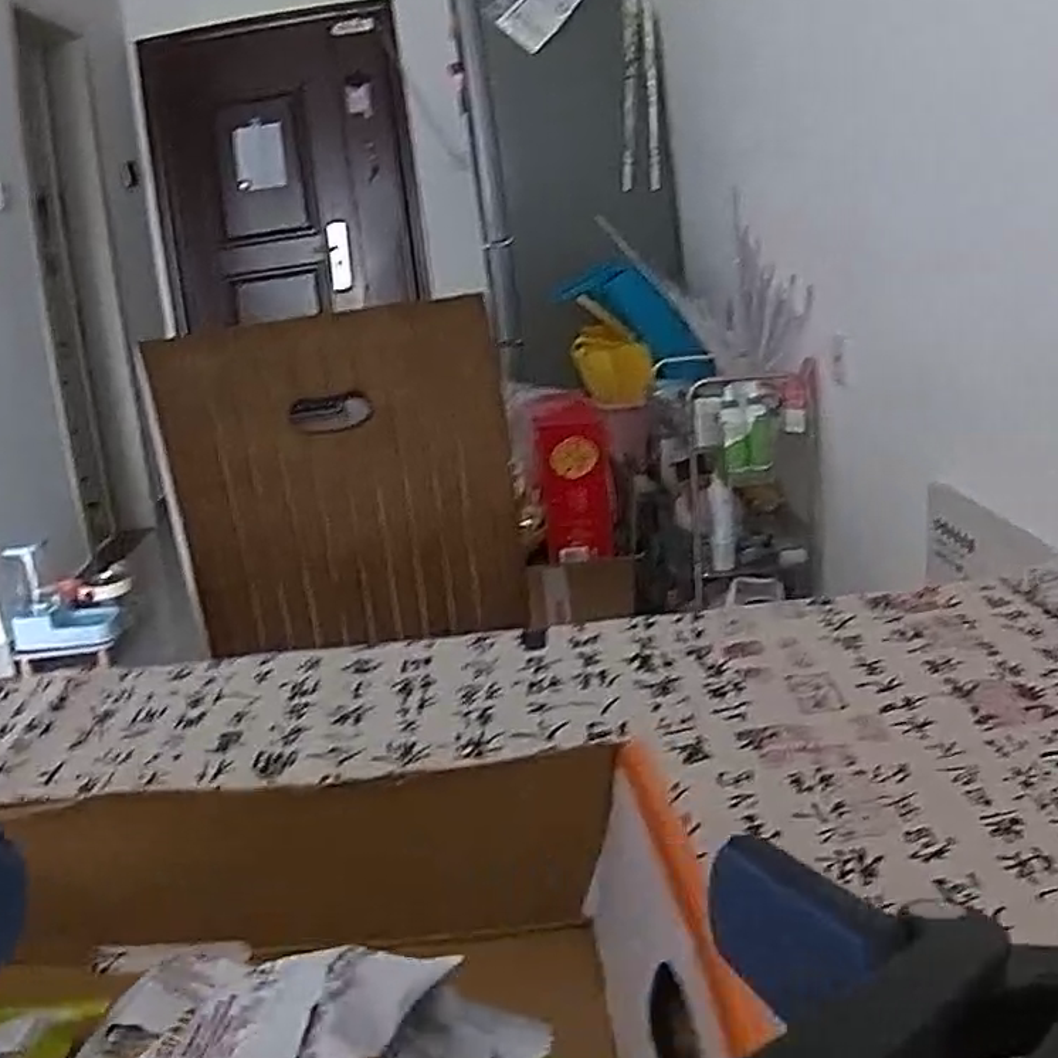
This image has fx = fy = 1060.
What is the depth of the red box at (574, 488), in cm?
195.7
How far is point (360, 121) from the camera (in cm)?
437.0
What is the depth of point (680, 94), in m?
2.52
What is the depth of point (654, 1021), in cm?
25.6
